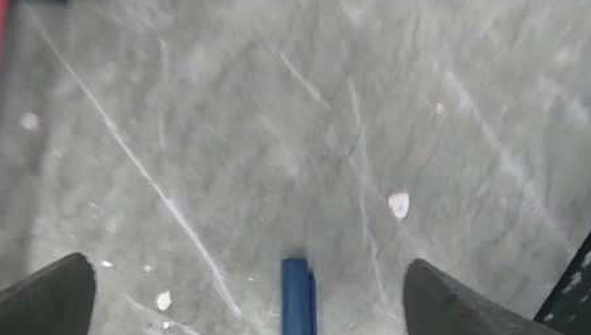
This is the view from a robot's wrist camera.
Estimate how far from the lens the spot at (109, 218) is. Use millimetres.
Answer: Roughly 234 mm
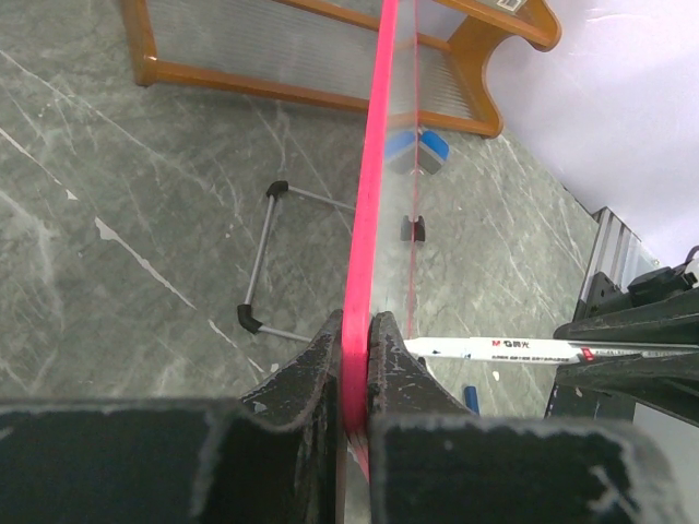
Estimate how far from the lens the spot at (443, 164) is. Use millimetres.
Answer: Roughly 624 mm
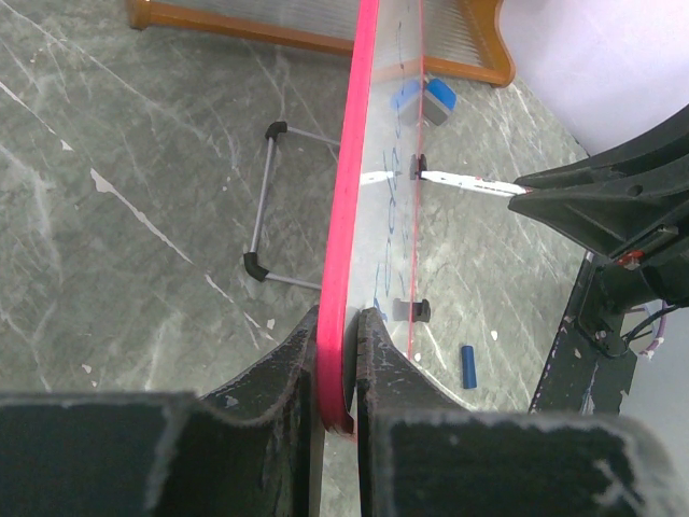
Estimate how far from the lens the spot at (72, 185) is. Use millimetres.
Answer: Roughly 337 mm
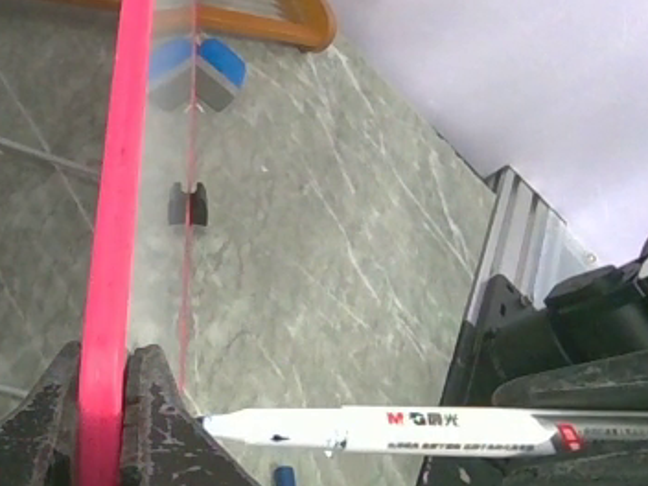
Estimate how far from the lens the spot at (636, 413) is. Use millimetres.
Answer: Roughly 182 mm
